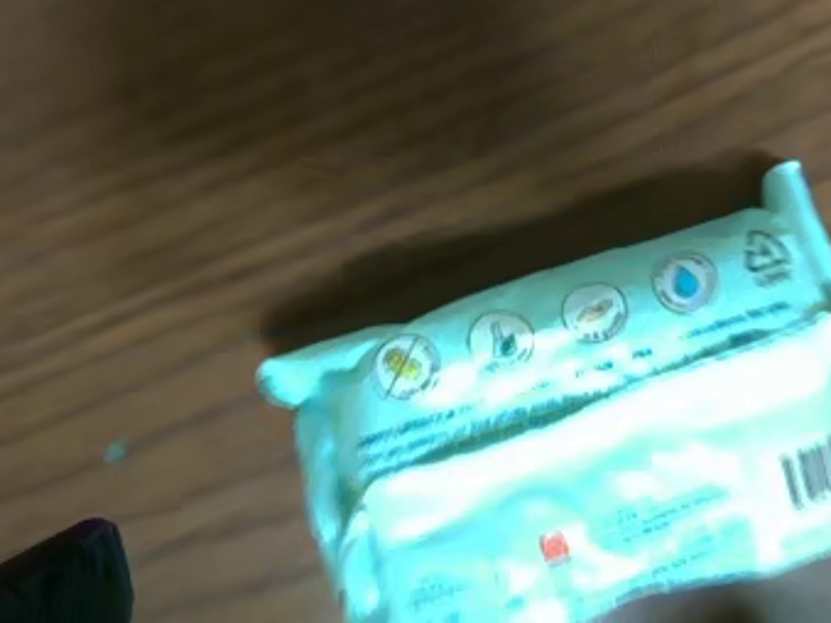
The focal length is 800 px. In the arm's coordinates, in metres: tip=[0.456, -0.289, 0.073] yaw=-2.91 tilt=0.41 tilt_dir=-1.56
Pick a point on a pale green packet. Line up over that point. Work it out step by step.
Pale green packet: at (422, 396)
Going straight down, the gripper lands at: (466, 449)
Offset right in the image ≈ -0.008 m
Offset up in the image ≈ 0.010 m
Image right, in the arm's axes = (cos(yaw), sin(yaw)) = (cos(-2.91), sin(-2.91)) = (-0.973, -0.230)
Image up, in the arm's axes = (-sin(yaw), cos(yaw)) = (0.230, -0.973)
Move = offset right × image right + offset up × image up = -0.008 × (-0.973, -0.230) + 0.010 × (0.230, -0.973) = (0.010, -0.008) m
Target = tip + move = (0.456, -0.289) + (0.010, -0.008) = (0.466, -0.297) m
Distance to move = √(0.010² + (-0.008)²) = 0.013 m
Lined up before moving (within 0.02 m)? 0.013 < 0.02, so yes
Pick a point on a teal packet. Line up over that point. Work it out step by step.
Teal packet: at (596, 442)
Going straight down, the gripper lands at: (466, 449)
Offset right in the image ≈ 0.025 m
Offset up in the image ≈ 0.001 m
Image right, in the arm's axes = (cos(yaw), sin(yaw)) = (cos(-2.91), sin(-2.91)) = (-0.973, -0.230)
Image up, in the arm's axes = (-sin(yaw), cos(yaw)) = (0.230, -0.973)
Move = offset right × image right + offset up × image up = 0.025 × (-0.973, -0.230) + 0.001 × (0.230, -0.973) = (-0.024, -0.007) m
Target = tip + move = (0.456, -0.289) + (-0.024, -0.007) = (0.432, -0.296) m
Distance to move = √((-0.024)² + (-0.007)²) = 0.025 m
Lined up before moving (within 0.02 m)? 0.025 ≥ 0.02, so no
